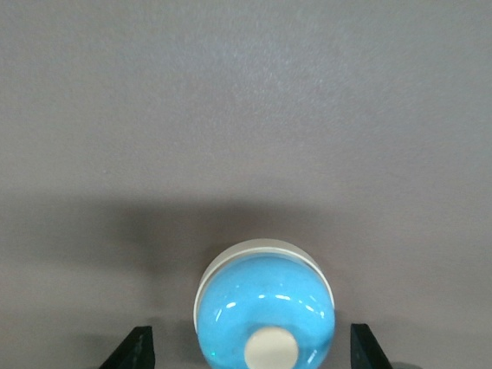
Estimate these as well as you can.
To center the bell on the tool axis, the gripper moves 0.007 meters to the right and 0.023 meters up.
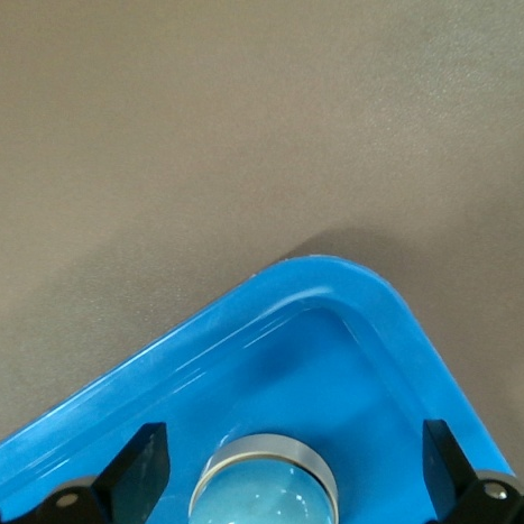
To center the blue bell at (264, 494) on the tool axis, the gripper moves 0.011 meters to the left and 0.022 meters down.
